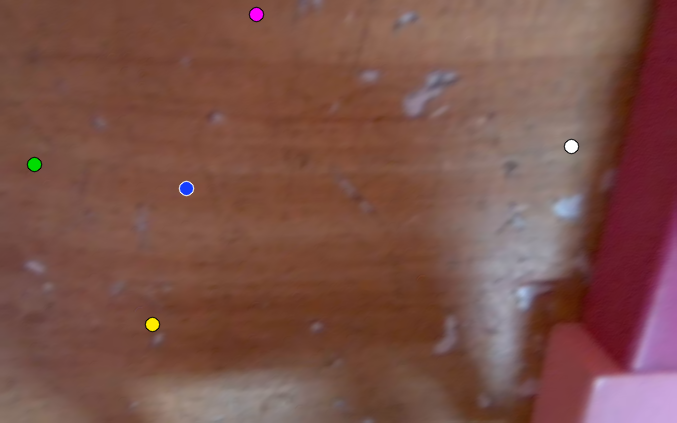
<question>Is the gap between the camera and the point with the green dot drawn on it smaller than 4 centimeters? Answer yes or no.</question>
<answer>no</answer>
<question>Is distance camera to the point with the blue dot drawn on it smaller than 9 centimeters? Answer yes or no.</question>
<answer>yes</answer>
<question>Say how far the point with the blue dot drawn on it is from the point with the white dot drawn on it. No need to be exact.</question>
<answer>6 centimeters</answer>
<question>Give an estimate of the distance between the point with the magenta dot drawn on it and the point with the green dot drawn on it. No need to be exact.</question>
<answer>4 centimeters</answer>
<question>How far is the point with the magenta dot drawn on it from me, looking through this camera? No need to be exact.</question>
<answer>6 centimeters</answer>
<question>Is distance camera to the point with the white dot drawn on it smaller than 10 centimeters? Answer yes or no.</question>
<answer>yes</answer>
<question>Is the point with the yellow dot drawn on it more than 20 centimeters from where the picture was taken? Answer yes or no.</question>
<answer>no</answer>
